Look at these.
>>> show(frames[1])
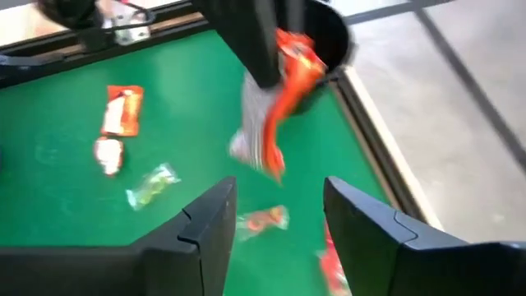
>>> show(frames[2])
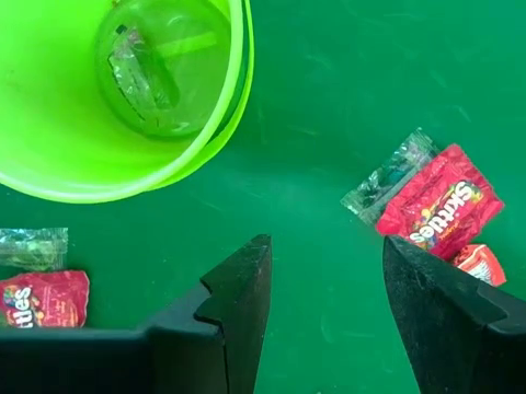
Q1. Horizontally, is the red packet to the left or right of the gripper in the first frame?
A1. left

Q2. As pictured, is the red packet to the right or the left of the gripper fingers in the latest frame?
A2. left

